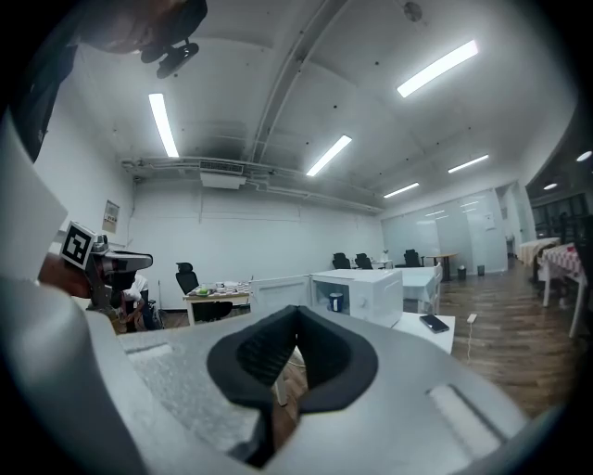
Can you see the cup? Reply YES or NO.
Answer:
YES
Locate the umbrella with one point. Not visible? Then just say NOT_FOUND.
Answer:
NOT_FOUND
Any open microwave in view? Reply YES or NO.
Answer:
YES
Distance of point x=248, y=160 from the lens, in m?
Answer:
2.93
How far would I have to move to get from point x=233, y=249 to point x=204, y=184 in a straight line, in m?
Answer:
1.72
